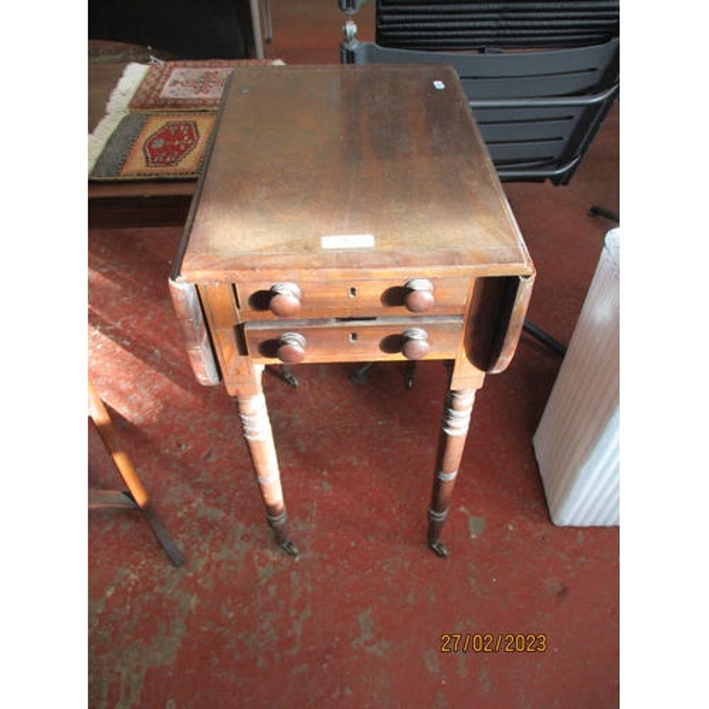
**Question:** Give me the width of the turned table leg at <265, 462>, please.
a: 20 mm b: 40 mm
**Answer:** b: 40 mm

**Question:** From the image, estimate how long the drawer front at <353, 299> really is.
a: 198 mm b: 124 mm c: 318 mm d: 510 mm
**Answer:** c: 318 mm

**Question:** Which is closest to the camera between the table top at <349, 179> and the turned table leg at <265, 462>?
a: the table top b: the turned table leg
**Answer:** a: the table top

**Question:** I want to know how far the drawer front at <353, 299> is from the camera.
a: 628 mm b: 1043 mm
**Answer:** b: 1043 mm

